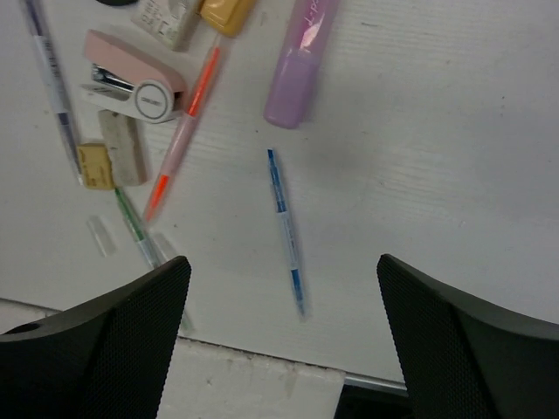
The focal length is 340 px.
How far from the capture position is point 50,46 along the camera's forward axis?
0.742 feet

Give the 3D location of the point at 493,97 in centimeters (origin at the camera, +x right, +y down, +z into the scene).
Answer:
(12.6, -7.1, 20.6)

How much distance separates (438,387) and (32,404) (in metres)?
0.092

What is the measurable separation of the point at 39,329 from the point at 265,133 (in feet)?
0.600

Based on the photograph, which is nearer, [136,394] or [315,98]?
[136,394]

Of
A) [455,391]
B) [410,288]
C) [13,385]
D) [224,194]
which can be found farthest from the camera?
[224,194]

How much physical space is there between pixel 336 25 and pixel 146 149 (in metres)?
0.153

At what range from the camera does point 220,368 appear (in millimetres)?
320

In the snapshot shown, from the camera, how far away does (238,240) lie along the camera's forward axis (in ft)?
0.879

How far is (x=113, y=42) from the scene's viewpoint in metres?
0.205

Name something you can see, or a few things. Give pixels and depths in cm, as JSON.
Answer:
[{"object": "marker", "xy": [183, 140], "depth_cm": 23.6}, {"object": "lone pen", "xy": [286, 229], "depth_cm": 25.8}, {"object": "eraser", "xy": [122, 157], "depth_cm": 24.1}]

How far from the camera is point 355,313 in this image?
282mm

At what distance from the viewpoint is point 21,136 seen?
0.256m

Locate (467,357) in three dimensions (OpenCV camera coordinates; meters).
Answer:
(0.041, 0.032, 0.076)

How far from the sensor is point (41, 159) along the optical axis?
262 millimetres

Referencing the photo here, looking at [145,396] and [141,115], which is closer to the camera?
[145,396]

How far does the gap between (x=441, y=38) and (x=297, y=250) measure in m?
0.168

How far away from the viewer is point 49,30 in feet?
0.731
